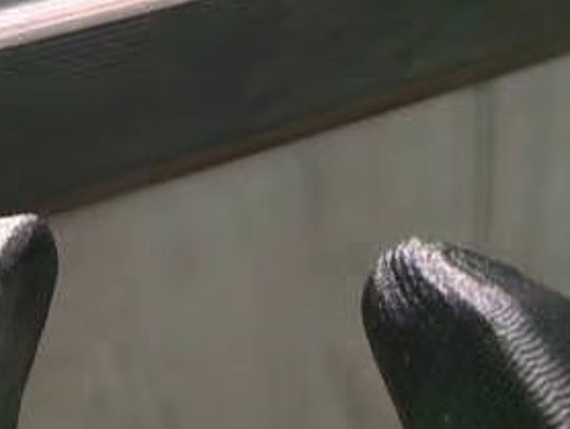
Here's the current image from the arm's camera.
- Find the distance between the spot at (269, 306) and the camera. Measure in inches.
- 18.2 in
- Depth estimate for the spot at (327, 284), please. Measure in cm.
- 47.5 cm
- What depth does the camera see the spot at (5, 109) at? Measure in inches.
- 13.1 in
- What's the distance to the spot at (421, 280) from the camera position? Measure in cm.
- 9.5 cm
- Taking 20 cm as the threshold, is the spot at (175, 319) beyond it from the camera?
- yes
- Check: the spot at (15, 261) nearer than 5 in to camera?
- yes
